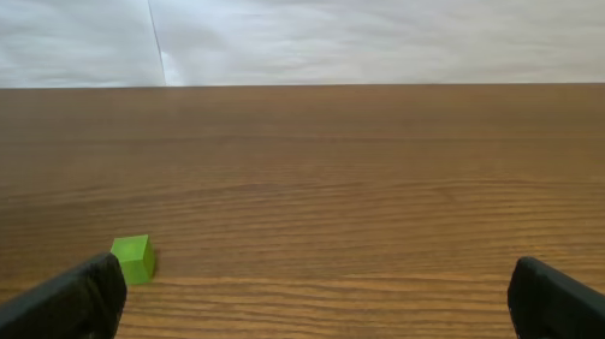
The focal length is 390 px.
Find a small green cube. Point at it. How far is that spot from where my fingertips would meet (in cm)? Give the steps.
Where the fingertips would meet: at (318, 273), depth ≈ 9.8 cm
Small green cube: at (132, 249), depth ≈ 30.0 cm
Forward = object depth − fingertip depth = 30.0 − 9.8 = 20.2 cm
Right of the fingertips ≈ -14.2 cm
Down from the fingertips ≈ 4.2 cm
Straight-line distance = √(forward² + right² + down²) = √(20.2² + (-14.2)² + 4.2²) = 25.0 cm
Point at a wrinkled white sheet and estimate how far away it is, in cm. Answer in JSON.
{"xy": [42, 16], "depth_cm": 56.8}
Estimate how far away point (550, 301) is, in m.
0.08
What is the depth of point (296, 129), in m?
0.51
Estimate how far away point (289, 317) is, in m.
0.28
